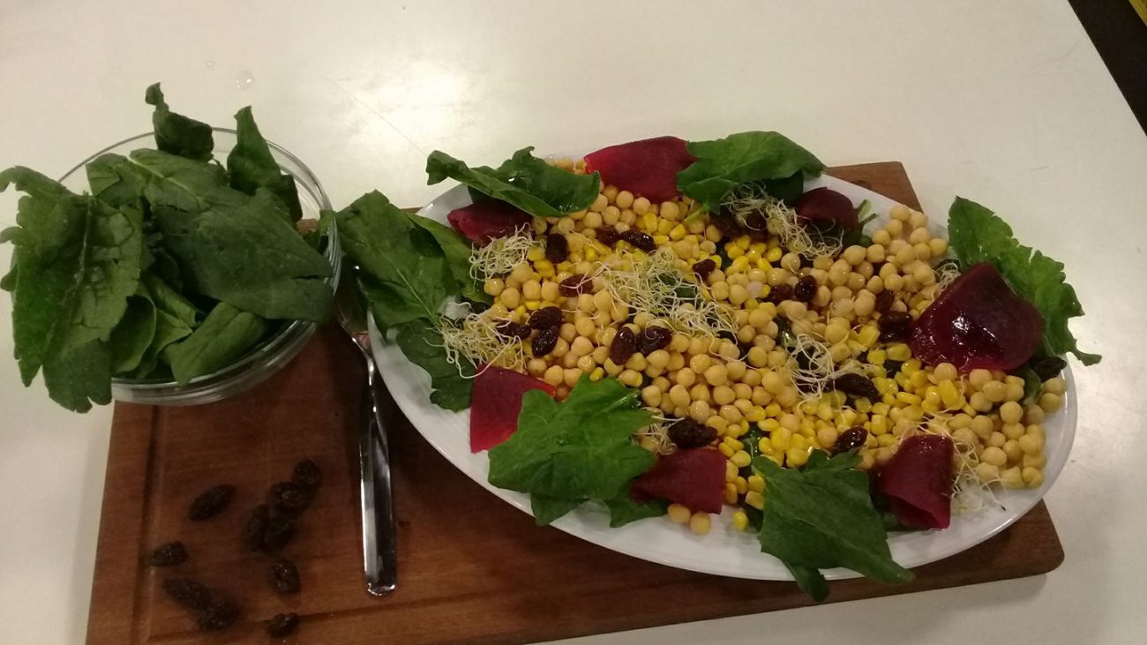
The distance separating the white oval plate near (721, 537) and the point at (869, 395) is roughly 10.4 cm.
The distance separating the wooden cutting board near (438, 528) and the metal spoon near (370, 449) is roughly 5.2 cm.
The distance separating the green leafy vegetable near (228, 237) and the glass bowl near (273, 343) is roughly 5.6 cm.
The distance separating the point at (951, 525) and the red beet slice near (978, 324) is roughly 9.9 cm.
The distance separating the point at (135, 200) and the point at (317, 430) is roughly 15.0 cm.
